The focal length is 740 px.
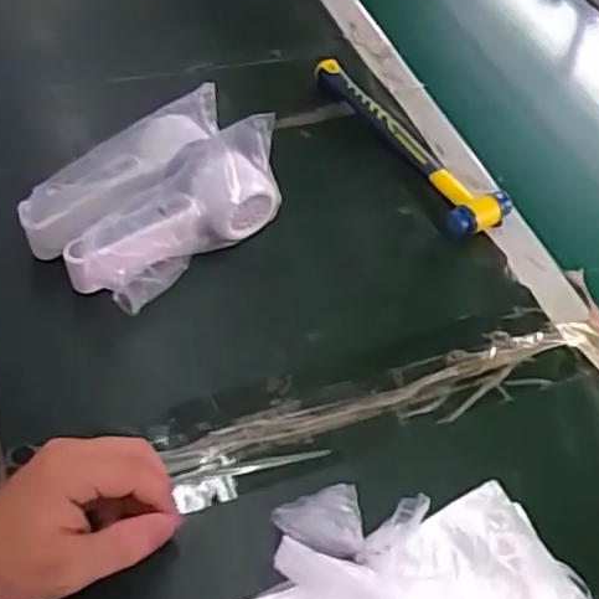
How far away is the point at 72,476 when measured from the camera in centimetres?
39.7

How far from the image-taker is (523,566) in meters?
0.39

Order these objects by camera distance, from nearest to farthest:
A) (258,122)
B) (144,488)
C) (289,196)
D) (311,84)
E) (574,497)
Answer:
(144,488) < (574,497) < (258,122) < (289,196) < (311,84)

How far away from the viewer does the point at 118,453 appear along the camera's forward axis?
41.6cm

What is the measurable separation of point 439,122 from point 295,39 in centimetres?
18.8

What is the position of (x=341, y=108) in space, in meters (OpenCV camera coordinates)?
(0.041, -0.186, 0.715)

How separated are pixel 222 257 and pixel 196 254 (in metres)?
0.02

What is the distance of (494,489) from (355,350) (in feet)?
0.52

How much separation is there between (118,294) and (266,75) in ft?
1.03

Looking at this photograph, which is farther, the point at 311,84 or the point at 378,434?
the point at 311,84

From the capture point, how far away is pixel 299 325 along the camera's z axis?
0.55m

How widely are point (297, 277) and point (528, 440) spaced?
0.671 ft

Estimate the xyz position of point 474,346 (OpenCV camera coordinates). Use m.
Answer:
(0.130, 0.035, 0.553)

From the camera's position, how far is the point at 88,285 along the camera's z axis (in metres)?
0.54

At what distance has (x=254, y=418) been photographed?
500 mm

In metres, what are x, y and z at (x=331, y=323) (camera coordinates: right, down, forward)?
(0.024, 0.017, 0.554)

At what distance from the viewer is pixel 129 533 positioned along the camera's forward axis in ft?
1.30

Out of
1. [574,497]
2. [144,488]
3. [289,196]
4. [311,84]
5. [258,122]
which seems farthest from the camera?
[311,84]

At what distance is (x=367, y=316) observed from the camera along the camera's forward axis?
1.838 feet

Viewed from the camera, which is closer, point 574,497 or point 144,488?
point 144,488

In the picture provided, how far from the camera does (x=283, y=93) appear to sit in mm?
725

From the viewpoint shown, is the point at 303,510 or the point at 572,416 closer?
the point at 303,510

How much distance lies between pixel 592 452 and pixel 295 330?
0.22m
